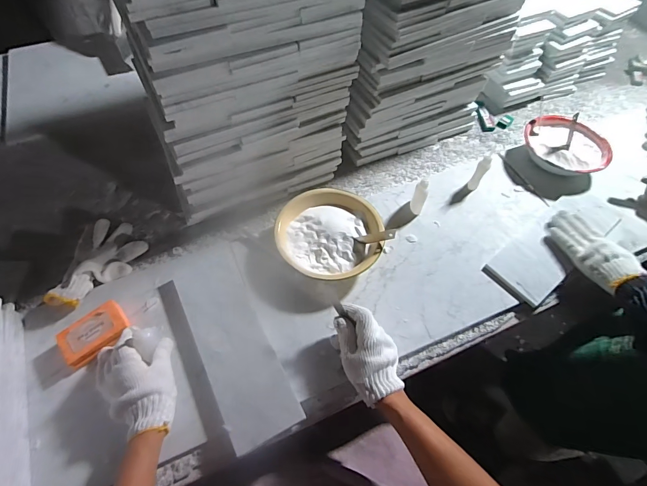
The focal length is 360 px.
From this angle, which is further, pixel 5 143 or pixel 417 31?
pixel 5 143

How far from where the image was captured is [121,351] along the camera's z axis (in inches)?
19.07

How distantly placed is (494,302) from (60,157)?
37.01 inches

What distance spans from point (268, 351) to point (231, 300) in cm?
10.3

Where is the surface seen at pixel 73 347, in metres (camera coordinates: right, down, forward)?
(-0.374, 0.155, 0.523)

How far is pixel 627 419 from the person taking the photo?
2.359 feet

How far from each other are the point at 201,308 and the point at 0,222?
1.632ft

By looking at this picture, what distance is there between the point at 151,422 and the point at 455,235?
580 millimetres

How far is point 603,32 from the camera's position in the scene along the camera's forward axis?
0.961 m

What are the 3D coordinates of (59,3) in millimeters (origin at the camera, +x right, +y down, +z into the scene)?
(-1257, -1138, 1668)

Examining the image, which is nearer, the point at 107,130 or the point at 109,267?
the point at 109,267

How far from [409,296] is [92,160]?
0.739m

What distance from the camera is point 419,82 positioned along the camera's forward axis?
0.704m

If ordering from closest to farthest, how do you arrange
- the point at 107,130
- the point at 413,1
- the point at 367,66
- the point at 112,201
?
the point at 413,1 < the point at 367,66 < the point at 112,201 < the point at 107,130

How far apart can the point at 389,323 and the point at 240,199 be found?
0.361m

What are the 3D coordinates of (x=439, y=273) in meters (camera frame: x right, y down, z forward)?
(0.201, 0.054, 0.642)

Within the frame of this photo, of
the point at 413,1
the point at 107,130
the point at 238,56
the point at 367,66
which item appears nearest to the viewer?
the point at 238,56

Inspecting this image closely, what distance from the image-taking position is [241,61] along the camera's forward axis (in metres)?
0.492

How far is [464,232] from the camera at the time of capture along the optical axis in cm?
69.8

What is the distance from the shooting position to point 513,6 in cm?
70.0

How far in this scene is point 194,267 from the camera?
2.008ft

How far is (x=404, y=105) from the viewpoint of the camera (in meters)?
0.724

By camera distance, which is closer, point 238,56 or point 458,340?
point 238,56
